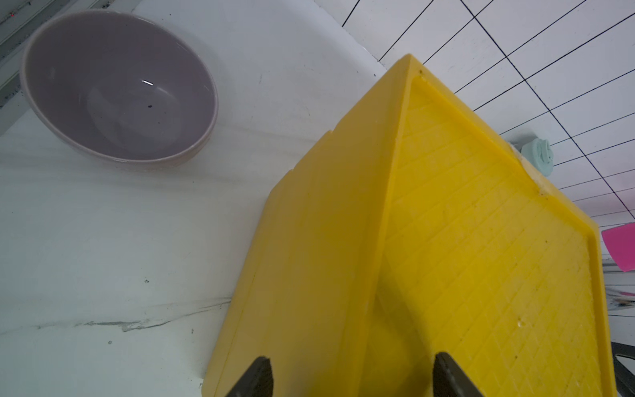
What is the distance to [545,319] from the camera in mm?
132

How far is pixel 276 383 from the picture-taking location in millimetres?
107

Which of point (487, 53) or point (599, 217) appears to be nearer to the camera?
point (487, 53)

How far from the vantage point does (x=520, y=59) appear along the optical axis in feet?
1.245

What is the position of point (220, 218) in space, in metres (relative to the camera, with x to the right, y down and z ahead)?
(-0.095, 0.020, 0.284)

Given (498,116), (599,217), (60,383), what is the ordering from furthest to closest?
1. (599,217)
2. (498,116)
3. (60,383)

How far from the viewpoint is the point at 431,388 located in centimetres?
8.8

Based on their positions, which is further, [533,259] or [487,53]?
[487,53]

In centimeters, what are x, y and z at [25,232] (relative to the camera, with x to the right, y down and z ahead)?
(-21.4, 2.4, 22.4)

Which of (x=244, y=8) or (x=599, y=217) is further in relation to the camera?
(x=599, y=217)

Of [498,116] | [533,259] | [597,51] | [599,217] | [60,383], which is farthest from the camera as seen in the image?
[599,217]

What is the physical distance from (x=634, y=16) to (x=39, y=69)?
0.587 metres

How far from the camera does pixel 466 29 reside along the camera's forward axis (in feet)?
1.237

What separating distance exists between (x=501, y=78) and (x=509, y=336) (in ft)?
1.422

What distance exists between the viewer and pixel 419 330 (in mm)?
91

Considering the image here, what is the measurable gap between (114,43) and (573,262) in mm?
373

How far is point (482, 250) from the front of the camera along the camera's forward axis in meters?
0.119

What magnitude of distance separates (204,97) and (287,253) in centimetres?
17.1

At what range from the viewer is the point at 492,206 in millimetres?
130

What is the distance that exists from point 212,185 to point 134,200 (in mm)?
65

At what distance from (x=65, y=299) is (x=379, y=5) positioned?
472 mm

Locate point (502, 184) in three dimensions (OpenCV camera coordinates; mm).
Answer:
(102, -7, 138)

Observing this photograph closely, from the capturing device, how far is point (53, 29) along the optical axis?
21.0 centimetres
